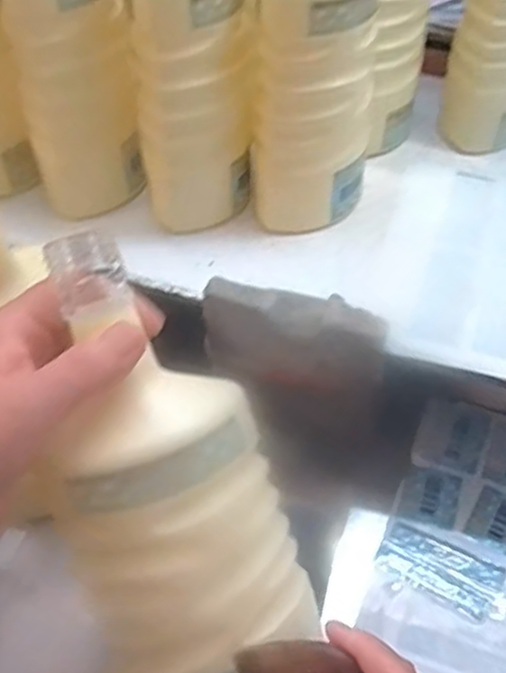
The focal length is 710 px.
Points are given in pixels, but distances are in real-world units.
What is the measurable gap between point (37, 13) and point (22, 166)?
0.138 metres

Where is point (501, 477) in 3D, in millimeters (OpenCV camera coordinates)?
(193, 111, 531)

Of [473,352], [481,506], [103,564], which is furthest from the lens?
[481,506]

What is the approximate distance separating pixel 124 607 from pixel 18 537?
0.722ft

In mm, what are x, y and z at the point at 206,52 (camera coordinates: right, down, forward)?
(-27, -174, 453)

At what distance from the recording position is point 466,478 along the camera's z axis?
0.532 m

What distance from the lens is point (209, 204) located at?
530mm

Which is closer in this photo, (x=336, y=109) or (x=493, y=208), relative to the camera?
(x=336, y=109)

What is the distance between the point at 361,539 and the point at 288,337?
0.527 feet

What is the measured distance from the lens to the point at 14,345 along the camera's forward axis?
11.89 inches

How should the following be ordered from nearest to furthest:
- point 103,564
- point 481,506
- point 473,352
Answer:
point 103,564 → point 473,352 → point 481,506

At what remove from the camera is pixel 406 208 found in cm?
56.2

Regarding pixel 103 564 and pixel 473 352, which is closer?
pixel 103 564

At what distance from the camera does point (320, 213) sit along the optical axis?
1.747ft

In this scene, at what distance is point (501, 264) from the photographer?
20.18 inches

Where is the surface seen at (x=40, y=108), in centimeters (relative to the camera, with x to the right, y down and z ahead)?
(-13.9, -14.9, 49.1)

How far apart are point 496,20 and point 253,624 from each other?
45.9 centimetres

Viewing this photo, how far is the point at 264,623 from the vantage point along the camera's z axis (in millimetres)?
329

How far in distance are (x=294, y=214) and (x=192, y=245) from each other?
7.9 centimetres

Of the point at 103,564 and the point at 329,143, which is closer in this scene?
the point at 103,564

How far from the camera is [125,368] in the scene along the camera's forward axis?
0.295m

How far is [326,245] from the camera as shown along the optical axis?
0.534 metres
